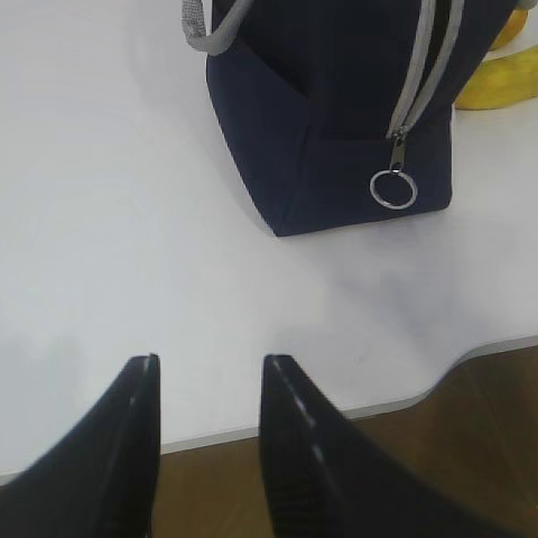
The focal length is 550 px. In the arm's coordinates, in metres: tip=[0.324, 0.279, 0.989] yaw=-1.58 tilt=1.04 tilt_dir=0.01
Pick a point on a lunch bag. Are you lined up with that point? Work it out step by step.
Lunch bag: pixel (335, 112)
Where the gripper would land if it went straight down: below the image
Error right in the image ≈ 0.072 m
Error up in the image ≈ 0.221 m
Image right, in the arm's axes = (cos(yaw), sin(yaw)) = (cos(-1.58), sin(-1.58)) = (-0.009, -1.000)
Image up, in the arm's axes = (-sin(yaw), cos(yaw)) = (1.000, -0.009)
Move = error right * image right + error up * image up = 0.072 * (-0.009, -1.000) + 0.221 * (1.000, -0.009) = (0.220, -0.074) m
Goal = tip + move = (0.324, 0.279) + (0.220, -0.074) = (0.544, 0.205) m
Length of the move = sqrt(0.220^2 + (-0.074)^2) = 0.232 m
Lined up (within 0.02 m)? 0.232 >= 0.02, so no
